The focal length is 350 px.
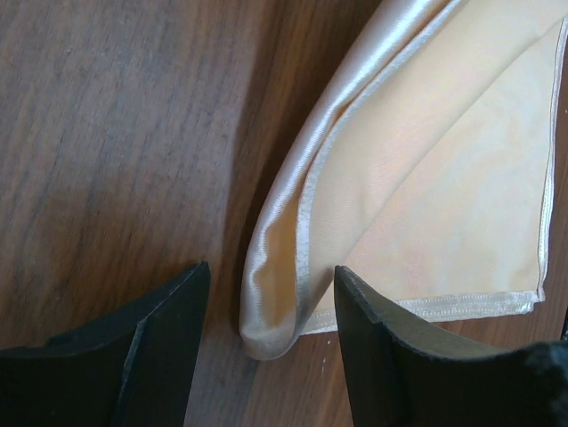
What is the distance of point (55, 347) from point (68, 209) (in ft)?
0.261

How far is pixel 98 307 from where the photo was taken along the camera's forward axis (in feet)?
0.446

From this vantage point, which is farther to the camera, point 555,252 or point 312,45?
point 555,252

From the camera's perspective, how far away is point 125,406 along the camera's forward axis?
7.3cm

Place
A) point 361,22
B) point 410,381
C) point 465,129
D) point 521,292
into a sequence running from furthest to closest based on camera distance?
point 521,292
point 465,129
point 361,22
point 410,381

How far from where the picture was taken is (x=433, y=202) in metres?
0.212

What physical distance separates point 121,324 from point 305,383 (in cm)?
12.6

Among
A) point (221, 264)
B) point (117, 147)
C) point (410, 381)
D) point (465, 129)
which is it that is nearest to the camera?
point (410, 381)

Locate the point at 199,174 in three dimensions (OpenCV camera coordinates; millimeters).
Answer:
(-36, -17, 151)

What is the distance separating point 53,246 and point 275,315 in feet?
0.298

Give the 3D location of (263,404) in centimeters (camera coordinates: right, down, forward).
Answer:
(-1.0, 9.4, 17.0)

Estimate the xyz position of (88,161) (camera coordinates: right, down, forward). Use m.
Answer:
(-0.074, -0.020, 0.132)

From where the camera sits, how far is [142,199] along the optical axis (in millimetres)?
141

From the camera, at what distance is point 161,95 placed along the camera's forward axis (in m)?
0.143

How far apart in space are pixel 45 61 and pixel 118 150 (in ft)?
0.124

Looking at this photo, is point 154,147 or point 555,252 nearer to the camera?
point 154,147

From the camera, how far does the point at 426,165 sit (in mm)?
208

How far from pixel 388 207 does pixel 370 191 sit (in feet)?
0.086

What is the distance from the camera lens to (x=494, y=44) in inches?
8.85

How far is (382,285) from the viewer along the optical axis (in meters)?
0.198

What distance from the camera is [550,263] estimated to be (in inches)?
10.90

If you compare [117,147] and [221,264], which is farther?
[221,264]

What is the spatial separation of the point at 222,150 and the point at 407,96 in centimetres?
10.9
